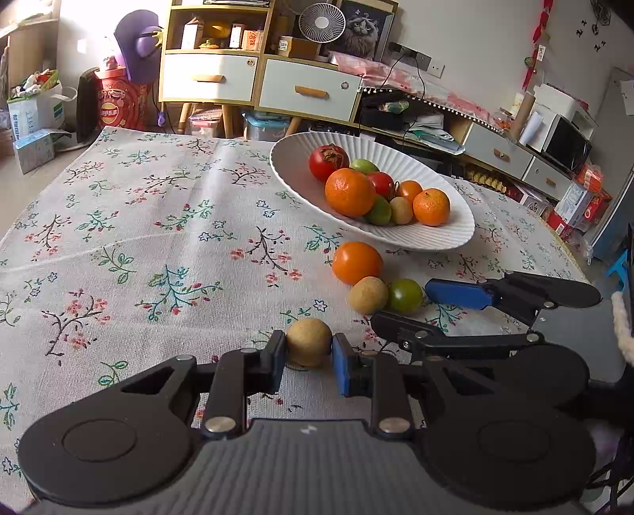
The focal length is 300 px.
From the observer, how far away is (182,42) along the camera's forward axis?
0.792 meters

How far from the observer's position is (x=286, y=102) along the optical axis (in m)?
0.980

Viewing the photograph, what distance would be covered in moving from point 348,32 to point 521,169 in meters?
1.091

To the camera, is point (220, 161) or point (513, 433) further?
point (220, 161)

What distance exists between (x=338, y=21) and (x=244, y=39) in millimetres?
374

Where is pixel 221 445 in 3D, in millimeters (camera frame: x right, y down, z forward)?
(-18, 37, 52)

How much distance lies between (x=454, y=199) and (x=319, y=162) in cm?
15.5

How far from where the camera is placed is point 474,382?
76mm

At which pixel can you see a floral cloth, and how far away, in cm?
(159, 237), 20.6 cm

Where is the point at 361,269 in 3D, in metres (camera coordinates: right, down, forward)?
(0.037, -0.001, 0.203)

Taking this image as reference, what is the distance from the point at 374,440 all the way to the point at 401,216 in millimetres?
236

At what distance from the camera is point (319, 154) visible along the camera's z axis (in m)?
0.256

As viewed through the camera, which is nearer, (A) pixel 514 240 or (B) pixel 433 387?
(B) pixel 433 387

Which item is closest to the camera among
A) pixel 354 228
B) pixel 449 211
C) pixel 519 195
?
pixel 354 228

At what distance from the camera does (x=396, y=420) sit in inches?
2.43

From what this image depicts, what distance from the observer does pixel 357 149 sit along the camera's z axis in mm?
334

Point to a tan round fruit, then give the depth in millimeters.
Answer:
(309,347), 145 millimeters

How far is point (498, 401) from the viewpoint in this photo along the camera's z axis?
60 mm

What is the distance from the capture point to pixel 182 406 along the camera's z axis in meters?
0.073
